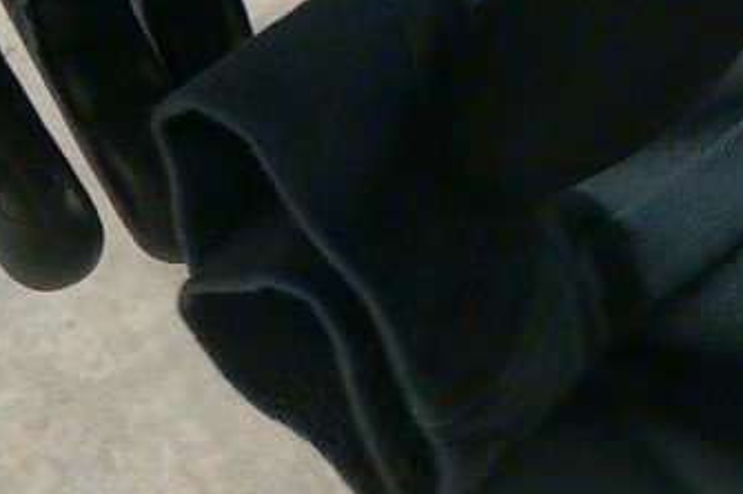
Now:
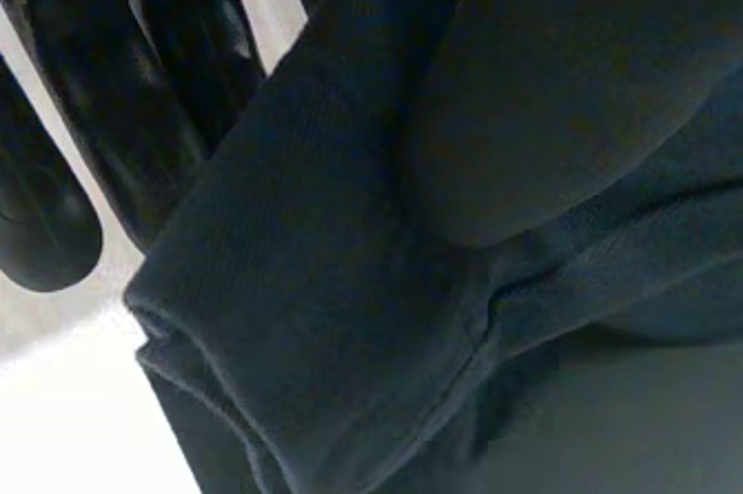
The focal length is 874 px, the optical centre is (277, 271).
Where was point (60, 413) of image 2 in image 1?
out of view
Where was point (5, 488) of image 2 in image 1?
out of view
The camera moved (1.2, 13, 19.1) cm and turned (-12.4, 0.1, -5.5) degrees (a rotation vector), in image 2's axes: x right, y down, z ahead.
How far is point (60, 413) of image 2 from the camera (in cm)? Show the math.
In image 1: out of view, so can't triangulate
Estimated depth ≈ 54.4 cm
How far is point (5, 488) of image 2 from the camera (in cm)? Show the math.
In image 1: out of view, so can't triangulate
Estimated depth ≈ 48.8 cm
